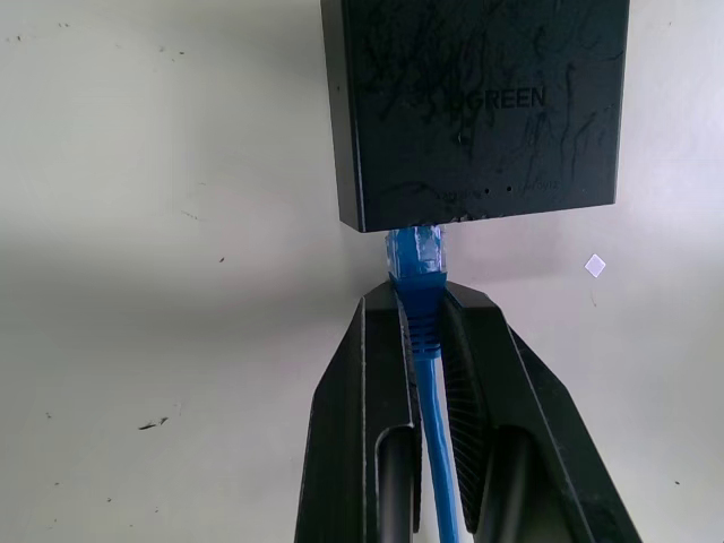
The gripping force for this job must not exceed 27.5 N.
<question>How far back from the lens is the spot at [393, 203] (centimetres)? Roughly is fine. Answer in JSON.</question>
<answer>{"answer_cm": 7}</answer>
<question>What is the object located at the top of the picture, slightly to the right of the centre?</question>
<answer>It is a black, box-shaped device with lettering on its face.</answer>
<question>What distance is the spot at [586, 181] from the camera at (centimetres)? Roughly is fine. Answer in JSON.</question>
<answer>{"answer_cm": 8}</answer>
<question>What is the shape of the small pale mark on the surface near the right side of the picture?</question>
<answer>A diamond</answer>
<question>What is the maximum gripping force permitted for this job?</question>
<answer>27.5 N</answer>
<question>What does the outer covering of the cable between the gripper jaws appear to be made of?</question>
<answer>Plastic</answer>
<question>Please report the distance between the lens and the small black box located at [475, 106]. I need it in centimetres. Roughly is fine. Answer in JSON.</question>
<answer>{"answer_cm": 7}</answer>
